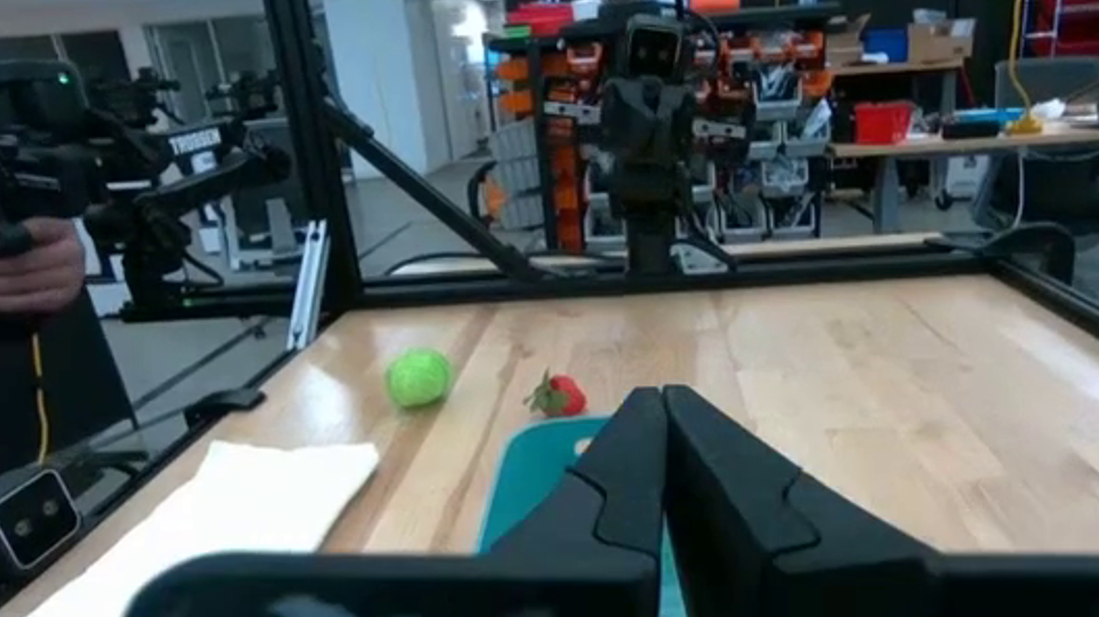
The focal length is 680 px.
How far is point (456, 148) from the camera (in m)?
5.326
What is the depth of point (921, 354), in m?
0.565
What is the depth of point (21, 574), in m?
0.365
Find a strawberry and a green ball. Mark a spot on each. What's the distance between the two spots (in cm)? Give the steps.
Strawberry: pixel (555, 399), depth ≈ 49.9 cm
Green ball: pixel (420, 368), depth ≈ 53.3 cm
Offset across the image ≈ 11.0 cm
Depth offset = 53.3 - 49.9 = 3.4 cm
Total distance = √(offset across the image² + depth offset²) = √(11.0² + 3.4²) = 11.5 cm
